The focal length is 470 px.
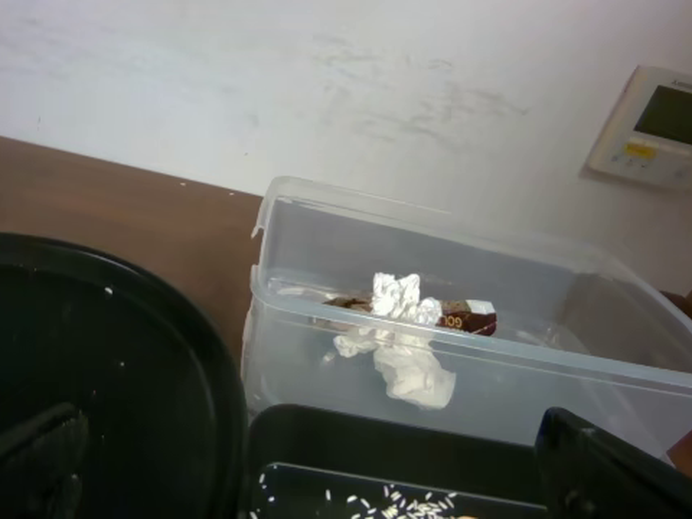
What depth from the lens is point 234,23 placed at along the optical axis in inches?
20.39

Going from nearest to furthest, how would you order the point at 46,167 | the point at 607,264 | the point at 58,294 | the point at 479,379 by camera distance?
the point at 479,379 → the point at 58,294 → the point at 607,264 → the point at 46,167

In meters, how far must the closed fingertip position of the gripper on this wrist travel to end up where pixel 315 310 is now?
0.149

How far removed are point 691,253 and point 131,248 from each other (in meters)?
0.727

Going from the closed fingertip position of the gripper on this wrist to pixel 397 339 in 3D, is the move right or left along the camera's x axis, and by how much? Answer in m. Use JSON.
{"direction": "right", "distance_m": 0.035}

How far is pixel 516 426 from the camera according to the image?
30.7 cm

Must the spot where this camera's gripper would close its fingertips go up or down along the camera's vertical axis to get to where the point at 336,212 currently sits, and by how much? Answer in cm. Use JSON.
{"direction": "up", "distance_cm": 7.6}

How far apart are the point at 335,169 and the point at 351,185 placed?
0.030m

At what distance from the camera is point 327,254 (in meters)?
0.433

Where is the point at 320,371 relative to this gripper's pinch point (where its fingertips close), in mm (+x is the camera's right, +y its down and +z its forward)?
(-7, 31, 179)

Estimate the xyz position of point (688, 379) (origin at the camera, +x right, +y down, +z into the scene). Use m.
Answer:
(0.201, 0.071, 0.290)

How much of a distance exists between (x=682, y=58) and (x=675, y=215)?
0.204 m

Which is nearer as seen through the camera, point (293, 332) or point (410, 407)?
point (293, 332)

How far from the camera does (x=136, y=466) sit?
246 millimetres

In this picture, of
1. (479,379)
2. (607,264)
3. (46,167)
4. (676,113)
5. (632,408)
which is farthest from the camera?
(676,113)

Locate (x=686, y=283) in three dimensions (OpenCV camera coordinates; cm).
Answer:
(48.9, 3.4, 70.9)

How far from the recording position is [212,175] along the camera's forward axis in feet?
1.978

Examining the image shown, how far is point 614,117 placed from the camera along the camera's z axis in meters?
0.583

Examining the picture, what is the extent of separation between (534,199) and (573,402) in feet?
1.285

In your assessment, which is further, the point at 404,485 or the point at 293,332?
the point at 404,485

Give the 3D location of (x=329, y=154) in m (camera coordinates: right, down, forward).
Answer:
(-0.022, -0.133, 0.597)

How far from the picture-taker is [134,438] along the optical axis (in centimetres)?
26.0

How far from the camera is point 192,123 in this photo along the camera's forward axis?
0.569 m

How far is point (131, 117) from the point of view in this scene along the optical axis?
22.09 inches

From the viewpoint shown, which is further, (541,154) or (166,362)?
(541,154)

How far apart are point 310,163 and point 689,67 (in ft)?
1.469

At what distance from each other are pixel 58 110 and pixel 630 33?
677 millimetres
